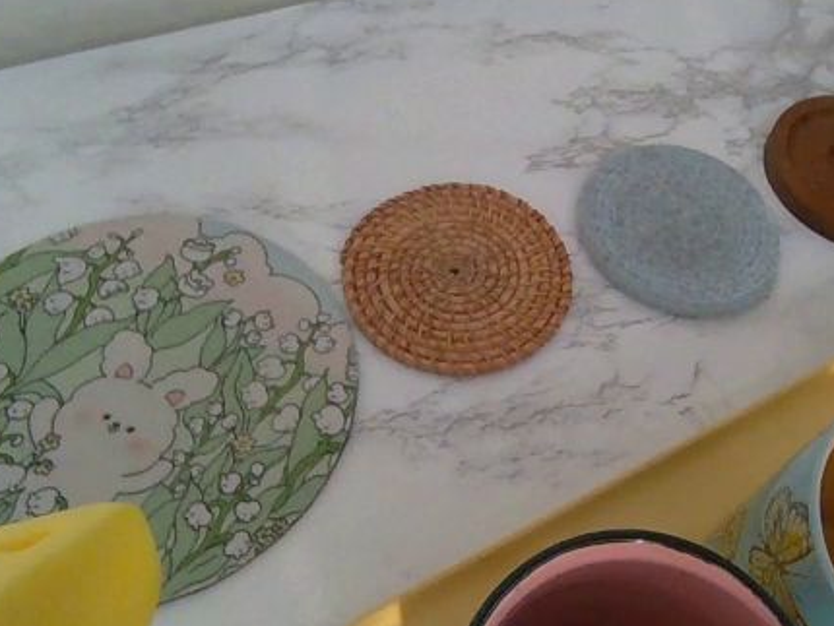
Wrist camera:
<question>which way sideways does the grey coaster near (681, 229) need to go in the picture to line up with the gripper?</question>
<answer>left</answer>
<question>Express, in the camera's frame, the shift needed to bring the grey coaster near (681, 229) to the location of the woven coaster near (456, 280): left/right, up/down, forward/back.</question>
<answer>left: 111 millimeters, down: 27 millimeters, back: 31 millimeters</answer>
